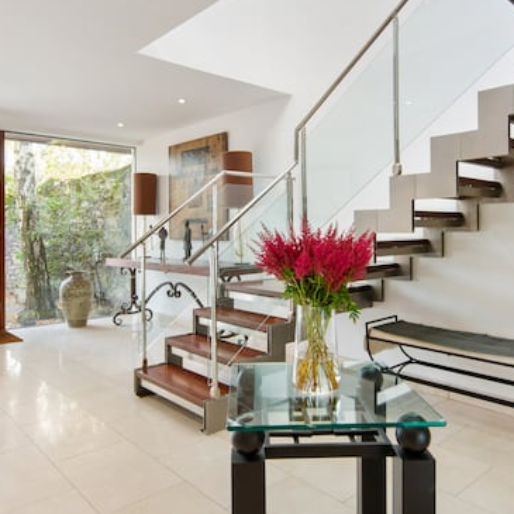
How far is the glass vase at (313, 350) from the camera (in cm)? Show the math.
Endpoints: (316, 307), (316, 396)
Actual size ≈ 34.3 cm
Size in pixels = 396 - 307 = 89 px
Focal length ≈ 480 px
Depth = focal length * actual size / size in pixels = 480 * 34.3 / 89 = 185.0 cm
